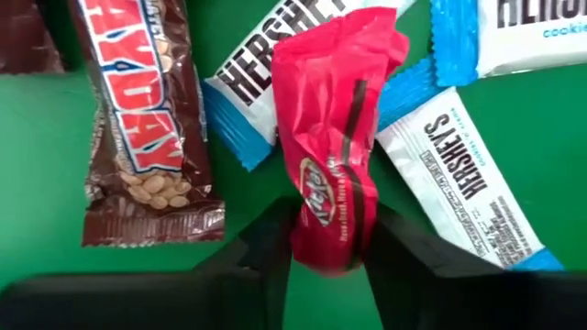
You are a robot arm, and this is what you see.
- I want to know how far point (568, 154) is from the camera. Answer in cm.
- 10.8 cm.
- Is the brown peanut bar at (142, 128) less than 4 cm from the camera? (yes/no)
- No.
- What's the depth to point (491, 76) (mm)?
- 101 mm.
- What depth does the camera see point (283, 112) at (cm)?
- 8.1 cm.
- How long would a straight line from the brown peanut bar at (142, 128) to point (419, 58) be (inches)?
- 3.4 in.
